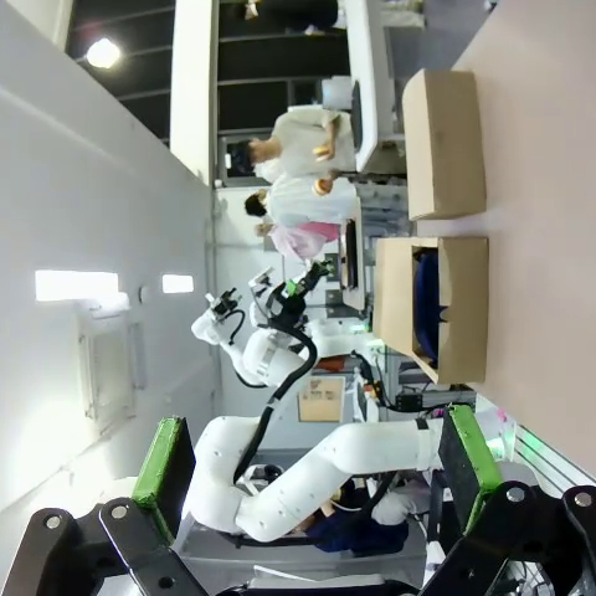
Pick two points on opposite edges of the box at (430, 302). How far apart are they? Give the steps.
Real span ≈ 25.1 cm
Edges: (430, 239), (430, 378)
Span in the image = 378 - 239 = 139 px
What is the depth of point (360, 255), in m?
2.53
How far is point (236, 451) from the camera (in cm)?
103.6
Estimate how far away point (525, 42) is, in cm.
45.2
